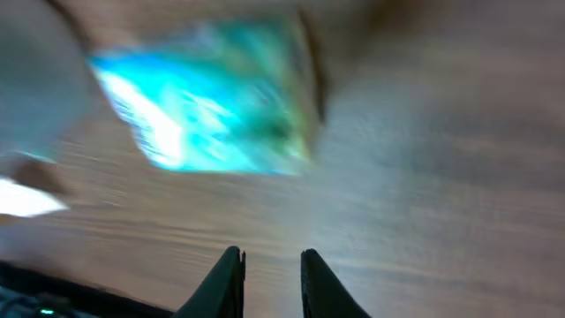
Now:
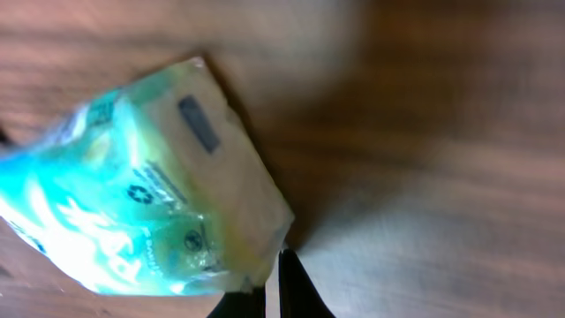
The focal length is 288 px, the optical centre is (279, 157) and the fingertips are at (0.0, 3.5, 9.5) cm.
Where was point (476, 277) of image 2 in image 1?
[454, 151]
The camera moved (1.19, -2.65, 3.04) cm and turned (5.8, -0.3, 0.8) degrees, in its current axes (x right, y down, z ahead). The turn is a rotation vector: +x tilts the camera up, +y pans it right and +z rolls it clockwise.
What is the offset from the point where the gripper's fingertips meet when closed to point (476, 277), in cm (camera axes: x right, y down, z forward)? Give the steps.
In image 1: (454, 151)
Lens distortion: small
Without the rotation = (454, 151) rotated by (-5.8, 0.3, -0.8) degrees = (457, 178)
Parallax in y = 178 - 277 = -99 px
Pixels from centre = 178 - 157 = 21 px
Depth = (focal length * move down - pixels from centre * move ahead) / parallax = (288 * (-2.65) - 21 * 3.04) / (-99) = (-763.2 - 63.84) / (-99) = -827.04 / (-99) = 8.4 cm
Right of the camera = (x - centre x) * depth / focal length = (476 - 279) * 8.4 / 288 = 5.7 cm
Down from the camera = (y - centre y) * depth / focal length = (277 - 157) * 8.4 / 288 = 3.5 cm
Offset = (right, down, depth) - fingertips = (5.7, 3.5, 8.4) - (0.0, 3.5, 9.5) = (5.7, 0.0, -1.1) cm
Would the fingertips close on that exact spot? no
